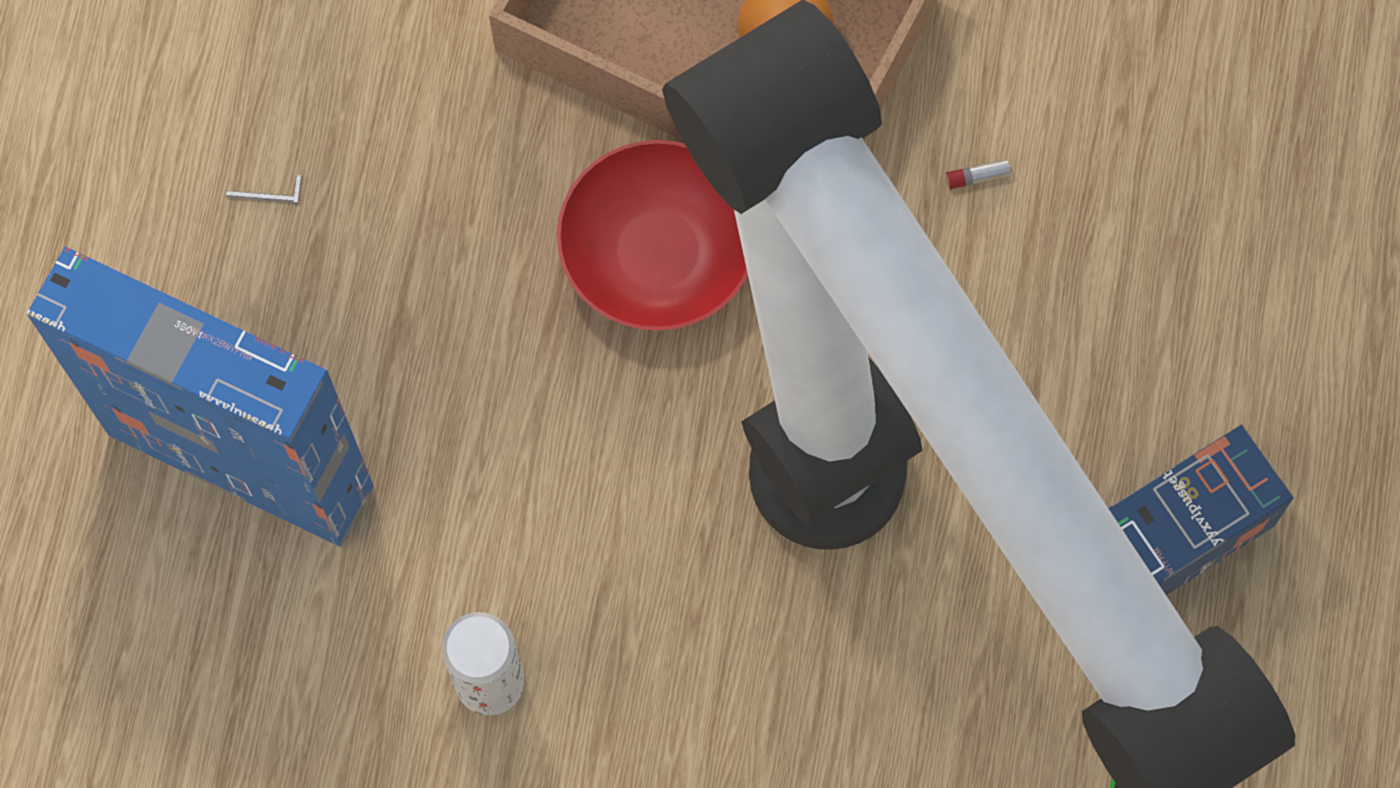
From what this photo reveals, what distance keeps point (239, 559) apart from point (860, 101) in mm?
784

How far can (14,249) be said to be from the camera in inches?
103.76

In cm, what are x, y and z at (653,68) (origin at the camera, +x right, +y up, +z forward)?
(-3.7, 26.2, 267.1)

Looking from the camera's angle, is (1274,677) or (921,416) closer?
(921,416)

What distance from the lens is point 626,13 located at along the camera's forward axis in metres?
2.685

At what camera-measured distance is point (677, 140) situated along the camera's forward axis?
8.719 feet

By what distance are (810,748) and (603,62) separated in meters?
0.557

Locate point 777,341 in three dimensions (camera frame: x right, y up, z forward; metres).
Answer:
(0.053, 0.036, 2.263)

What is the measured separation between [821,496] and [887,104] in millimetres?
390

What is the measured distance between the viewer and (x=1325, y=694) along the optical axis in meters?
2.531

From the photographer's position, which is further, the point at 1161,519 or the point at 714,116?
the point at 1161,519

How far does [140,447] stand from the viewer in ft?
8.439

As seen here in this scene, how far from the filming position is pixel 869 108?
2.008 metres

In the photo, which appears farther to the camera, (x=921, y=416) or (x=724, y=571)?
(x=724, y=571)

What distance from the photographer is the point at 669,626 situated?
2548 millimetres

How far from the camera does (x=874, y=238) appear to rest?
2.016 meters

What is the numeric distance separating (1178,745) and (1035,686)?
46.6cm
